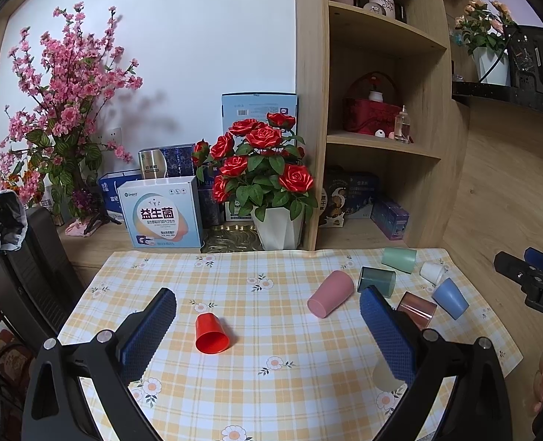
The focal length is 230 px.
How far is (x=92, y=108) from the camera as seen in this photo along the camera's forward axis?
70.8cm

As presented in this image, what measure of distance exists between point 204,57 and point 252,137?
0.568m

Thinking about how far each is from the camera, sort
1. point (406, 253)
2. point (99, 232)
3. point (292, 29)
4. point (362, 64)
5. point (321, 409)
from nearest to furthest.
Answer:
point (321, 409) → point (406, 253) → point (292, 29) → point (362, 64) → point (99, 232)

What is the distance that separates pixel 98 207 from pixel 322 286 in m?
1.011

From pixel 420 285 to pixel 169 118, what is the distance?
109.8 cm

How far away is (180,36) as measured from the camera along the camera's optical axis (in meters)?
0.644

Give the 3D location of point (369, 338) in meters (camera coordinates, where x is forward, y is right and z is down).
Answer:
(0.414, 0.214, 0.255)

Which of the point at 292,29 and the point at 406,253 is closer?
the point at 406,253

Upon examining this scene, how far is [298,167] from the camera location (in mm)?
529

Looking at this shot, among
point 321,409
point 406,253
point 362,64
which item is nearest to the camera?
point 321,409

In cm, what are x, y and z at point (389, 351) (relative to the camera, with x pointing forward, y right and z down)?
(7.3, 4.9, 5.4)

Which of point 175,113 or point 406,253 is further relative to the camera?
point 175,113

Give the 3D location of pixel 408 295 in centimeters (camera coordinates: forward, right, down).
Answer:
(44.3, 32.1, 17.4)

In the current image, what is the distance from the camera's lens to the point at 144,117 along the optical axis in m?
0.797

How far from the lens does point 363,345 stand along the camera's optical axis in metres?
0.398

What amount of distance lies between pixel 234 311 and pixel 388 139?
0.685 m

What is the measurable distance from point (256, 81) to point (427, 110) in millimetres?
649

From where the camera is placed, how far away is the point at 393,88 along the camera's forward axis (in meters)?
0.737

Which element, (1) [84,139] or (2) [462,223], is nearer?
(2) [462,223]

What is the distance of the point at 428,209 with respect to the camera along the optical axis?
65.4 centimetres

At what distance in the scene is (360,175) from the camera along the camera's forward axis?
88.4 centimetres

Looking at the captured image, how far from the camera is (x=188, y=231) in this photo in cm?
73.0

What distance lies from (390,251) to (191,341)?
0.592m
